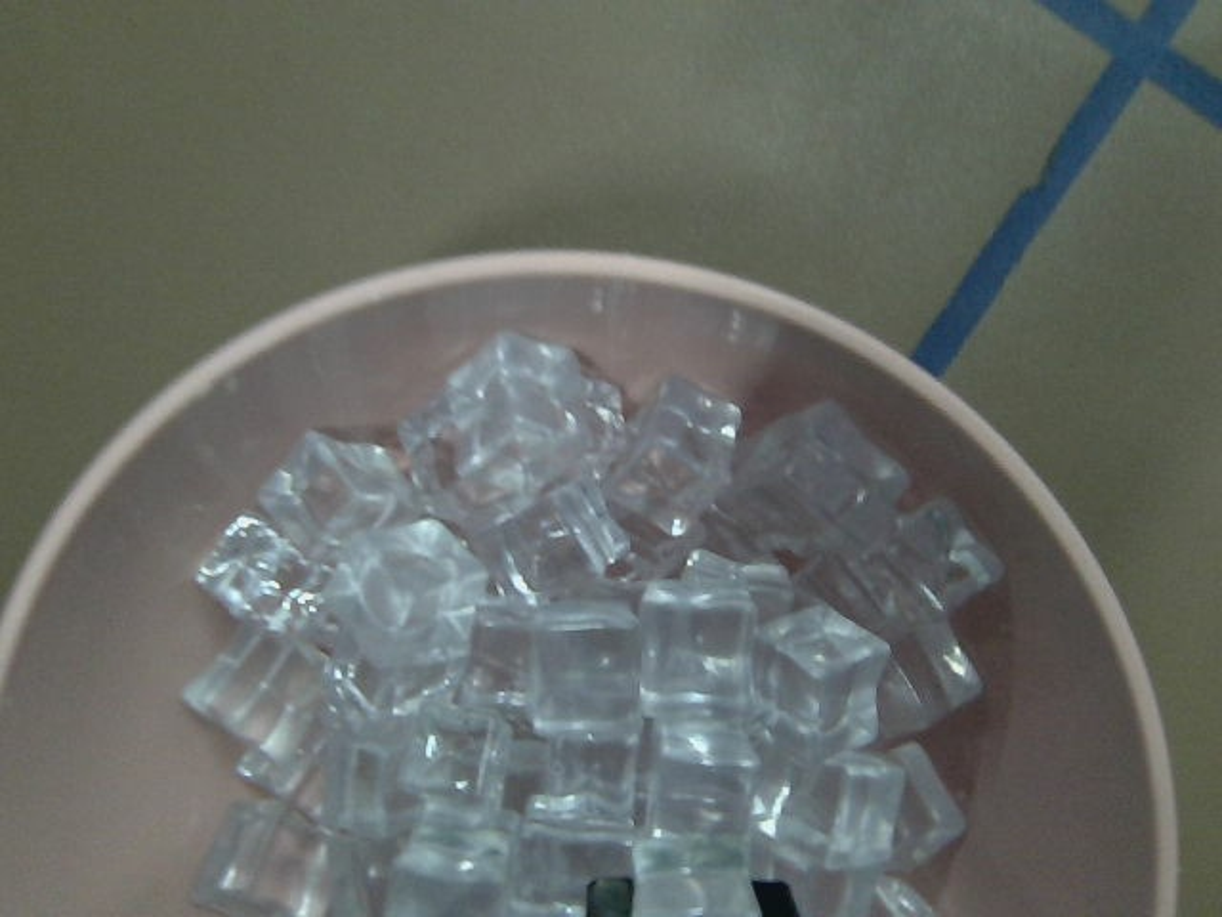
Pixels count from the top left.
Would a 1 cm slot accommodate the ice @ (697, 629) widthwise? Write 1 for yes and 0 for no.
0
